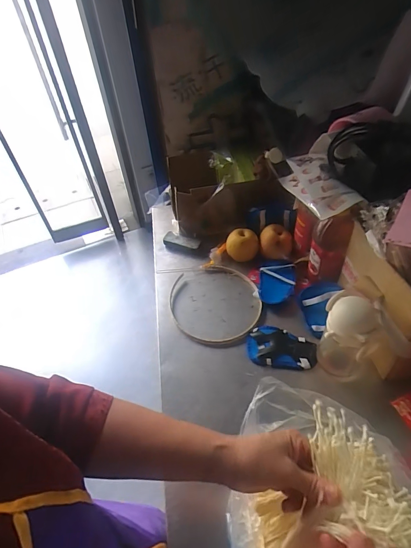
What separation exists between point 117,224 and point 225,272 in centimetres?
135.6

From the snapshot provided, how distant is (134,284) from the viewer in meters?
2.161

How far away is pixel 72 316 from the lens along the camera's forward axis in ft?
7.677

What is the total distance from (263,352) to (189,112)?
2.211 feet

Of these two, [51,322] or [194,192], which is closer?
[194,192]

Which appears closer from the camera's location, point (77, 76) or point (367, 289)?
point (367, 289)

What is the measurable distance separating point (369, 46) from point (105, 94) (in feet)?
5.058

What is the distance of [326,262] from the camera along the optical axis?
0.661m

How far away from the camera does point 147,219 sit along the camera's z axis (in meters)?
2.221

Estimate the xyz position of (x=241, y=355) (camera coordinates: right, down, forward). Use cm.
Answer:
(6.6, 15.0, 63.2)

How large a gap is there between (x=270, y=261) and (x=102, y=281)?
5.618 feet

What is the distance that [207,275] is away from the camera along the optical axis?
0.775m

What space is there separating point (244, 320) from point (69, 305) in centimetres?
197.4

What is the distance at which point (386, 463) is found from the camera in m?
0.543

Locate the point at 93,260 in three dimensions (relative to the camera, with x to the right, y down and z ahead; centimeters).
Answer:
(-77.1, -9.5, 238.3)

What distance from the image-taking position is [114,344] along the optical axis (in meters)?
2.162

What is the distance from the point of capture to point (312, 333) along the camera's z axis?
642 millimetres

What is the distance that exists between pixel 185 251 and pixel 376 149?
17.81 inches

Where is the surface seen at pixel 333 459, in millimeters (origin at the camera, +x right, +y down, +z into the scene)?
(204, 297, 554)

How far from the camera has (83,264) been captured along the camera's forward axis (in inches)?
94.77

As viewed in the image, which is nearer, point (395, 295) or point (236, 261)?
point (395, 295)

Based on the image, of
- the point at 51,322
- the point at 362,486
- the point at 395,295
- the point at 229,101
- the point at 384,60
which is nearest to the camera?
the point at 395,295

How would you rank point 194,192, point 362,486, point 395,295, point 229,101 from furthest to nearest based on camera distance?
point 229,101 → point 194,192 → point 362,486 → point 395,295
